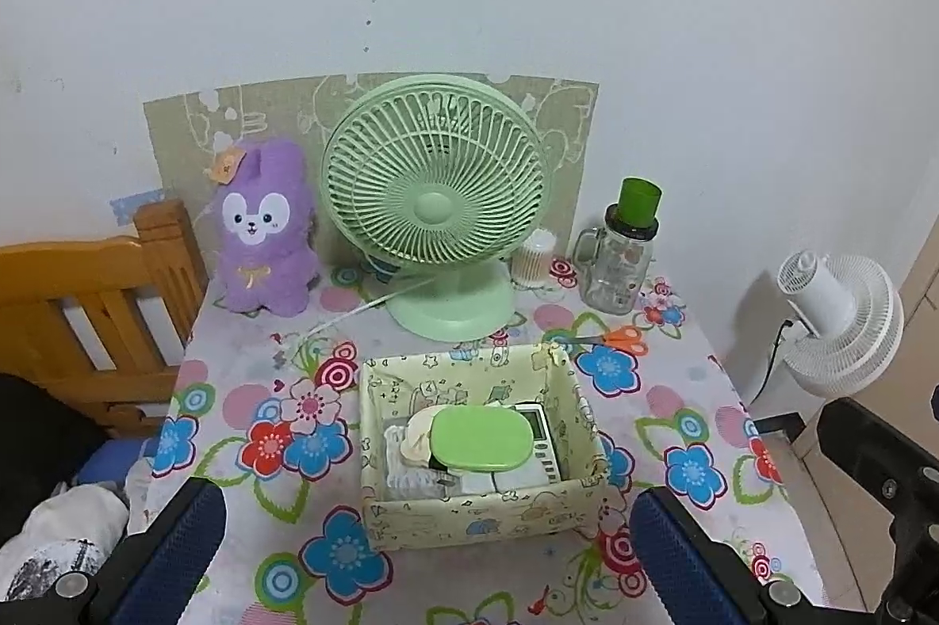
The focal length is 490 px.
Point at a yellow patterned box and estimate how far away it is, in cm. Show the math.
Pixel: (400, 385)
Opposite edges: (468, 347), (491, 539)
Size in pixels = √((491 − 468)² + (539 − 347)²) = 193 px
True size ≈ 17.7 cm
Distance from the camera = focal length × true size / size in pixels = 490 × 17.7 / 193 = 44.9 cm
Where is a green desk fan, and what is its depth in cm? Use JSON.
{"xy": [435, 167], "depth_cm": 39.7}
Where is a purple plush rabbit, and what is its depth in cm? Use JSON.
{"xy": [267, 264], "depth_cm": 58.2}
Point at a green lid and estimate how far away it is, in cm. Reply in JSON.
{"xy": [638, 203], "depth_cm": 53.5}
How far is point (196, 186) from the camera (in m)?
0.597
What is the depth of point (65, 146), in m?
0.506
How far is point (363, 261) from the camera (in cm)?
72.0
